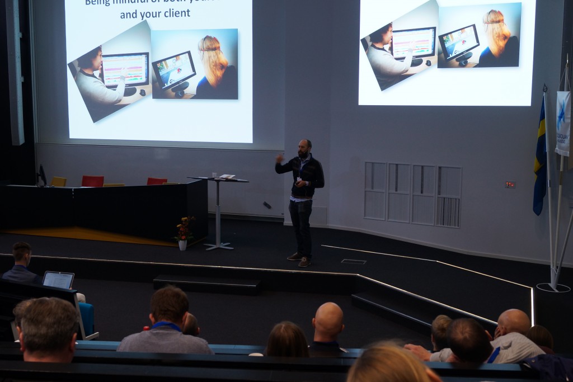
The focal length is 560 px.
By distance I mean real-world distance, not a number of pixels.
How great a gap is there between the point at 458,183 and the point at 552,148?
1318 millimetres

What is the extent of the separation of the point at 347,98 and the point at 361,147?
0.81 m

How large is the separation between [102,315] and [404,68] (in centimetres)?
533

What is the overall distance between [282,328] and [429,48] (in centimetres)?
633

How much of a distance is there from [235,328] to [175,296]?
275 cm

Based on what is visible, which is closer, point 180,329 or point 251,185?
point 180,329

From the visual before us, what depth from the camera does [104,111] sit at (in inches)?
420

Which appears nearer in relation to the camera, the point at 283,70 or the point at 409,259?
the point at 409,259

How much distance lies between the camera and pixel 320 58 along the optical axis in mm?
9016

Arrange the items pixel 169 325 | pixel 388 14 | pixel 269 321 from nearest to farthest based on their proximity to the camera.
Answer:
pixel 169 325
pixel 269 321
pixel 388 14

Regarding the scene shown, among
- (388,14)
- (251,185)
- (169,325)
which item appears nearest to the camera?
(169,325)

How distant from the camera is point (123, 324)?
5730 mm

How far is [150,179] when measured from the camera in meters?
9.44

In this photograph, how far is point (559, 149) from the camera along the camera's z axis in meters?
6.21

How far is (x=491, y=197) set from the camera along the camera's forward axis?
7.67m

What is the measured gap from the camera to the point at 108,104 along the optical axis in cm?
1060

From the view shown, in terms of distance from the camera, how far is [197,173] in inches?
404

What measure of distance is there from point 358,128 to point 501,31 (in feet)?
8.08

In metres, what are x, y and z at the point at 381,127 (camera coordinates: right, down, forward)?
(1.45, -0.96, 8.54)

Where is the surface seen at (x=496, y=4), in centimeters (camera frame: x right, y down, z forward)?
(279, -248, 746)

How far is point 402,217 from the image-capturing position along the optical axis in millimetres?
8516

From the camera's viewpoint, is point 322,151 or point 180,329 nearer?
point 180,329

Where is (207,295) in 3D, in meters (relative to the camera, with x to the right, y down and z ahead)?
(-0.93, 1.23, 6.63)
